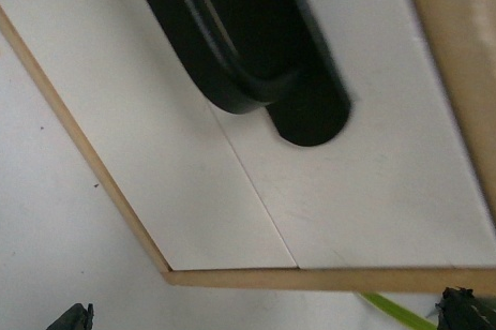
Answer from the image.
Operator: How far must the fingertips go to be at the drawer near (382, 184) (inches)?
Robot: 2.6
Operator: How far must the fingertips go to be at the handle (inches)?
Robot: 2.7
